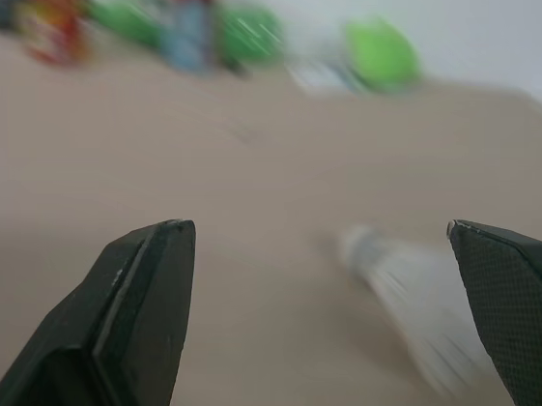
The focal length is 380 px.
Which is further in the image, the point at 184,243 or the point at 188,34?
the point at 188,34

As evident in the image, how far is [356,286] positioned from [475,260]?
11.8 cm

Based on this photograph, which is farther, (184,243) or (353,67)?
(353,67)

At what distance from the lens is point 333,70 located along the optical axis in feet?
1.623

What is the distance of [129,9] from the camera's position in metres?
0.468

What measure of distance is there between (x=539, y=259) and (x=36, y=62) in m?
0.456

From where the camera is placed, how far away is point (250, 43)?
503 millimetres

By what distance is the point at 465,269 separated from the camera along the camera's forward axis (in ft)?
0.310

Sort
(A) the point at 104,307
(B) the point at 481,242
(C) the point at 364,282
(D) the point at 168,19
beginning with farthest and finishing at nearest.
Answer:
(D) the point at 168,19, (C) the point at 364,282, (B) the point at 481,242, (A) the point at 104,307

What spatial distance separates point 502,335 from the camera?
7.7 cm

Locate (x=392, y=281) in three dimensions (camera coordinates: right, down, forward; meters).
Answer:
(0.061, 0.039, 0.188)

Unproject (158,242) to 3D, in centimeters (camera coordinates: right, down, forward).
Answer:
(-2.3, 0.8, 7.8)

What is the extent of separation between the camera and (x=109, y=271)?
0.223ft

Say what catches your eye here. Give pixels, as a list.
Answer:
- white shuttlecock [415,296]

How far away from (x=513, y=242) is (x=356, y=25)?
48.0cm

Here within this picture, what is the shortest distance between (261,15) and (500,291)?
0.495 m

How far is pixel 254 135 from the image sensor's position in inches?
12.88

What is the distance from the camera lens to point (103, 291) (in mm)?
64
